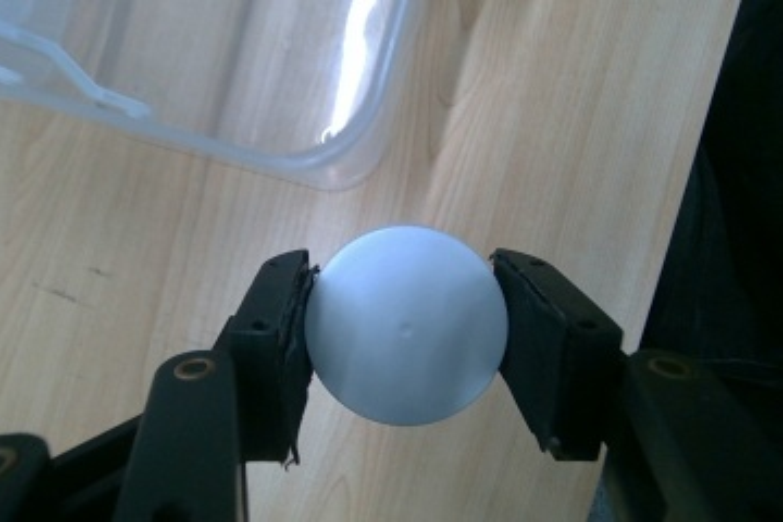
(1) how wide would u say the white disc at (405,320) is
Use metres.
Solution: 0.037m.
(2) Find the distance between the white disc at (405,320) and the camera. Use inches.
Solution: 3.3in.
